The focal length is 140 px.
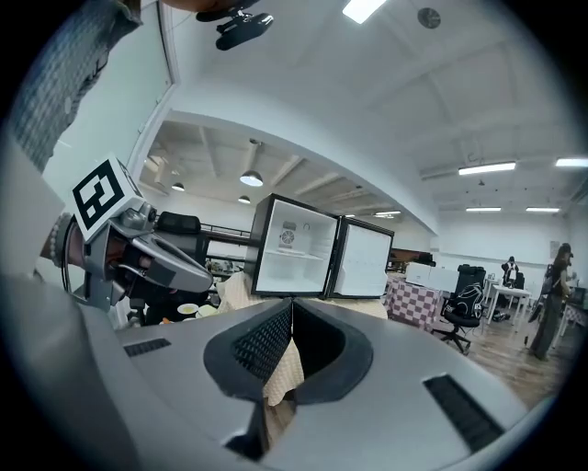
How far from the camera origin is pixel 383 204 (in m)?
4.720

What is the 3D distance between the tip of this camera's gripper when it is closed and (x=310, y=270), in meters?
0.804

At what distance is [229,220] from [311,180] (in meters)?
3.324

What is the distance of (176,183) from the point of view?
3.856 meters

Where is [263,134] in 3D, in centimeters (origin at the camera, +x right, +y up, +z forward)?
(-34.7, 106.8, 133.1)

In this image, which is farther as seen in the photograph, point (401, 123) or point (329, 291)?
point (401, 123)

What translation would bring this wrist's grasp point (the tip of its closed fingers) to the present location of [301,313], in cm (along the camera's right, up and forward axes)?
(1.2, -0.8, -1.2)

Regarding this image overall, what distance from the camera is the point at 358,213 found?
537.2 cm

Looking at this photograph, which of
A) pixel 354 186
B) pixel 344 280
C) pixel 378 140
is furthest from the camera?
pixel 354 186

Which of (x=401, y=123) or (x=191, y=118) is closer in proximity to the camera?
(x=191, y=118)

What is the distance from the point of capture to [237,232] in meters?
4.840

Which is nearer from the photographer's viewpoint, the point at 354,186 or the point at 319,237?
the point at 319,237

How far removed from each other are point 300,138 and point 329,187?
11.465 ft

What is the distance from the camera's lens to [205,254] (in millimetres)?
1057

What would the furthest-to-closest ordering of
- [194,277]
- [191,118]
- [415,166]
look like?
[415,166] > [191,118] > [194,277]

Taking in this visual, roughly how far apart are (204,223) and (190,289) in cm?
544.1

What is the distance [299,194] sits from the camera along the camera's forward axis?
5.246 meters

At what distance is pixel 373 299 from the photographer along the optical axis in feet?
2.614

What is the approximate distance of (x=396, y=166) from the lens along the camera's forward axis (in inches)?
93.91

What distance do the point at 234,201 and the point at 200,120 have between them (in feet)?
13.819

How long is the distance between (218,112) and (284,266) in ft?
5.338

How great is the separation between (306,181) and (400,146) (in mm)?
3049

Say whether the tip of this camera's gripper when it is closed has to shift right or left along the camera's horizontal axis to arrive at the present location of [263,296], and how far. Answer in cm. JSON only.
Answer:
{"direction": "left", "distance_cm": 15.1}

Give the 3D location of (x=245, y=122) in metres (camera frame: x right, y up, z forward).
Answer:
(-0.513, 1.142, 1.193)

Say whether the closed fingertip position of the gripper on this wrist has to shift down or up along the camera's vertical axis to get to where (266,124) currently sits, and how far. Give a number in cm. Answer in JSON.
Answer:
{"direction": "up", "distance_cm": 123.0}

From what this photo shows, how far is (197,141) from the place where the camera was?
109.99 inches

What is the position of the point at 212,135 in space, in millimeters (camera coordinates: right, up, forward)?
(-2036, 2386, 2749)
